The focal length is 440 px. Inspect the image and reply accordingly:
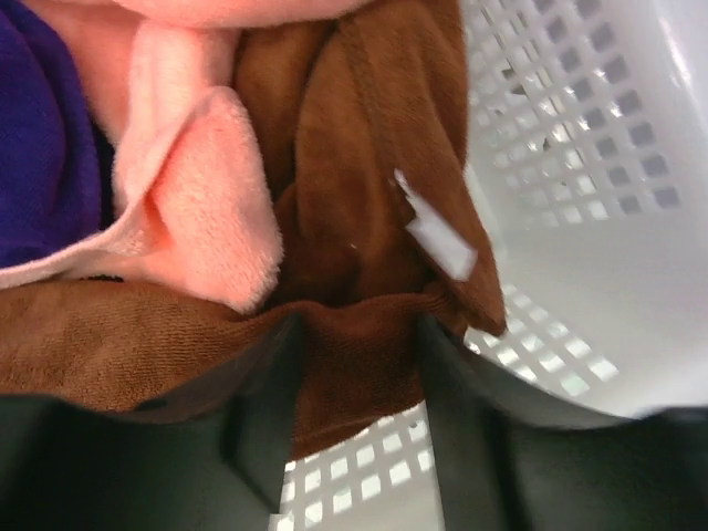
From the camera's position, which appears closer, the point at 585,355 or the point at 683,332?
the point at 683,332

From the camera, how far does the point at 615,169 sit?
16.5cm

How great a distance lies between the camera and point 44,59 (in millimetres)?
140

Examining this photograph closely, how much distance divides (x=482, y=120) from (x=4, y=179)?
0.642 feet

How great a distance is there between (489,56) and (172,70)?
0.136m

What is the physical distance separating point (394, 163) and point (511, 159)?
0.109 m

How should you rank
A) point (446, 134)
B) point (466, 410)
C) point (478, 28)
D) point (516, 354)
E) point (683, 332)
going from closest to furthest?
point (466, 410)
point (446, 134)
point (683, 332)
point (478, 28)
point (516, 354)

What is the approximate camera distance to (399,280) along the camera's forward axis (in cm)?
14.3

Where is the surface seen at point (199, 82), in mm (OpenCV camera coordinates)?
(-50, -59, 134)

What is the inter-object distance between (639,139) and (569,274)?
0.282ft

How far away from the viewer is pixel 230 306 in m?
0.138

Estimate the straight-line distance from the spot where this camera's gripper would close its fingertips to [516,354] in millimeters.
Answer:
115

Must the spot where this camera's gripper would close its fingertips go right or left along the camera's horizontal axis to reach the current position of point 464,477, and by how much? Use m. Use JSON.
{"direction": "right", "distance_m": 0.021}

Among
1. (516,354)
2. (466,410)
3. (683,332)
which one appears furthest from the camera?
(516,354)

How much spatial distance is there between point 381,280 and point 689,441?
0.112 metres

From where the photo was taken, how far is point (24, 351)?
0.131 metres

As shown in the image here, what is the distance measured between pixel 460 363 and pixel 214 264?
0.080 metres

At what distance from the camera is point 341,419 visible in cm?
13.9

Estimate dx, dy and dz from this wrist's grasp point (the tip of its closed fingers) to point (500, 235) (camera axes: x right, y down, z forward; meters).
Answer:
(0.075, -0.038, 0.083)

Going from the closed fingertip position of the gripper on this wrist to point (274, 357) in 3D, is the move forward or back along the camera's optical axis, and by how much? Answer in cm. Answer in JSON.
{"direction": "back", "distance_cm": 4.5}

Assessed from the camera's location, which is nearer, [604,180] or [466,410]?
[466,410]

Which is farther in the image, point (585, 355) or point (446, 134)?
point (585, 355)

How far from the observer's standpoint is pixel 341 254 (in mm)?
143

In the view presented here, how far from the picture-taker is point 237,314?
0.453 ft

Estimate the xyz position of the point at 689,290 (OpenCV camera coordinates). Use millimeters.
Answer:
(120, 7, 158)

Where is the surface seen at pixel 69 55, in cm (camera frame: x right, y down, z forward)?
(-9.8, -7.2, 14.4)

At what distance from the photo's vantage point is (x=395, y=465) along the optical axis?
0.745 ft
